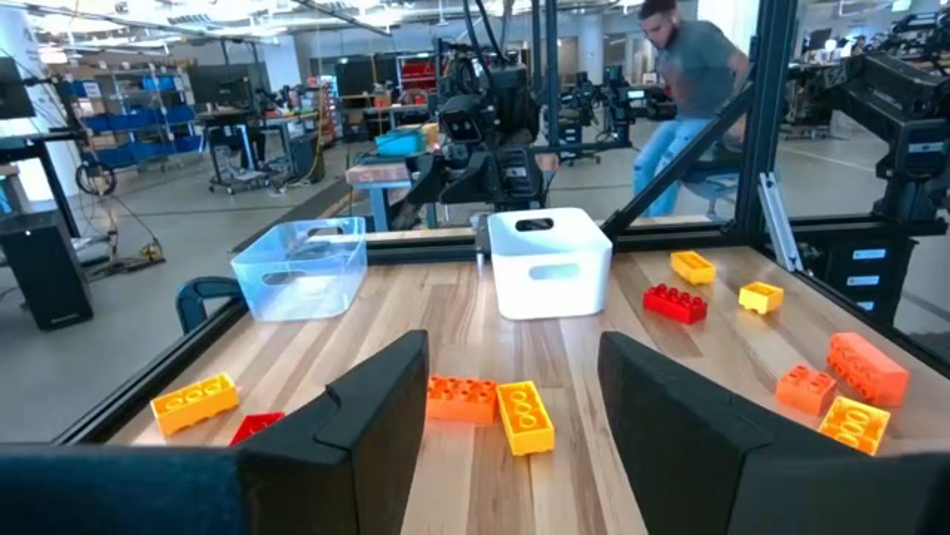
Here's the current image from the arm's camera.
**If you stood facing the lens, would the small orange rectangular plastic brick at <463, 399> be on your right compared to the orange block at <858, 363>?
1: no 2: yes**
2: yes

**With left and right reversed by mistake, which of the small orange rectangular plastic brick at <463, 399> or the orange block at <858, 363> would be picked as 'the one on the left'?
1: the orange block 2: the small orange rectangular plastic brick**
1: the orange block

